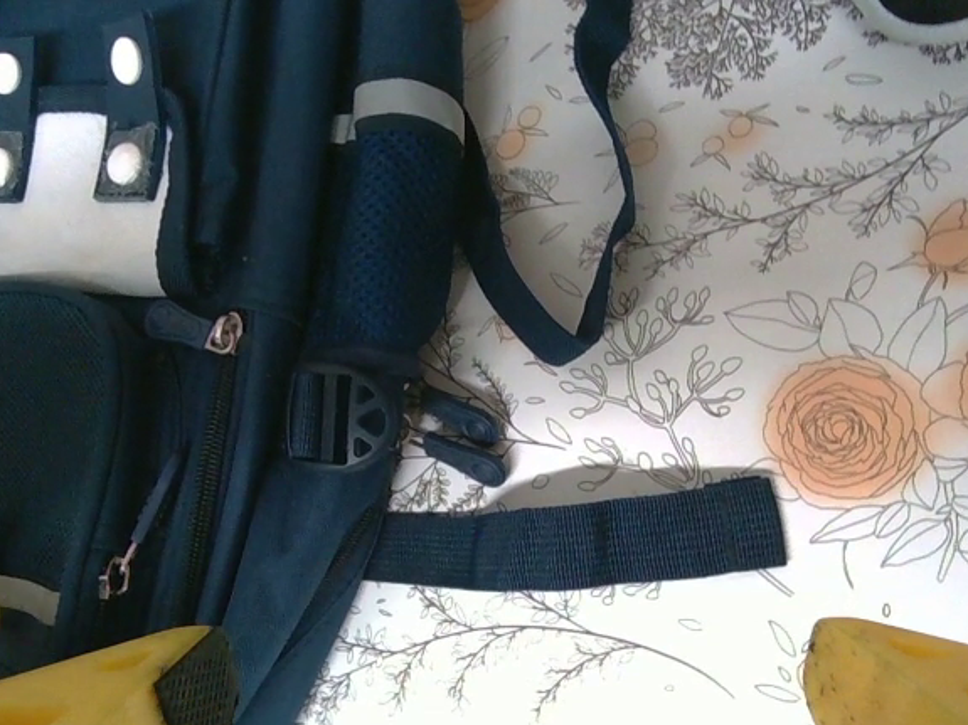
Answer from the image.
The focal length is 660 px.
Tapping the backpack located at (229, 192) on its right edge sends it which way, away from the centre or toward the centre of the image?
Answer:
away from the centre
Nudging the backpack located at (229, 192) so it sits nearer the image's vertical centre line means moving it which way, right or left?
Answer:
right
